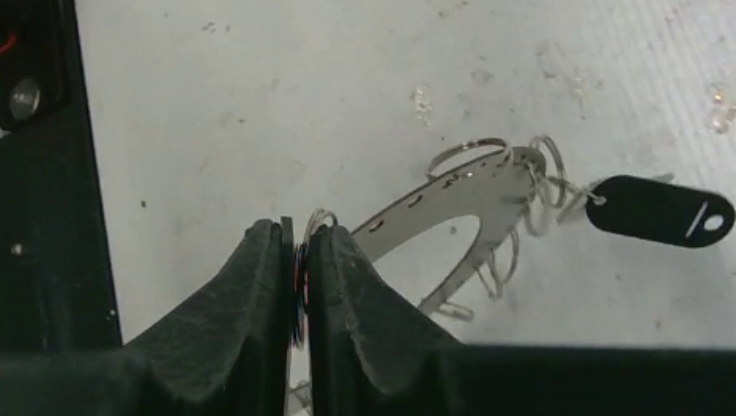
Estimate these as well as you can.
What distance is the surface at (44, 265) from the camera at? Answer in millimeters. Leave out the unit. 454
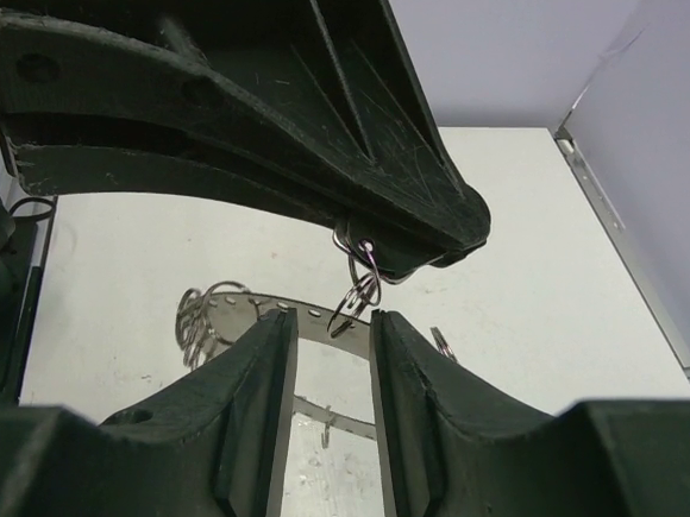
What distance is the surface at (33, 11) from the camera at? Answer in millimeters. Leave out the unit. 100
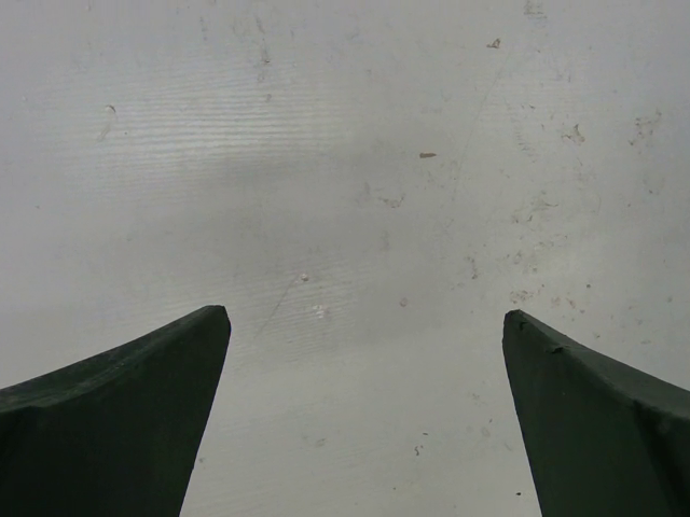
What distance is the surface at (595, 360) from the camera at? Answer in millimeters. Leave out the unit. 95
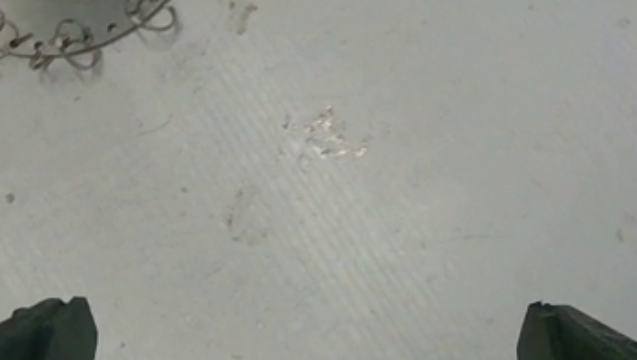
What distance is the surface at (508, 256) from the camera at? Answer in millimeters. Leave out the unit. 320
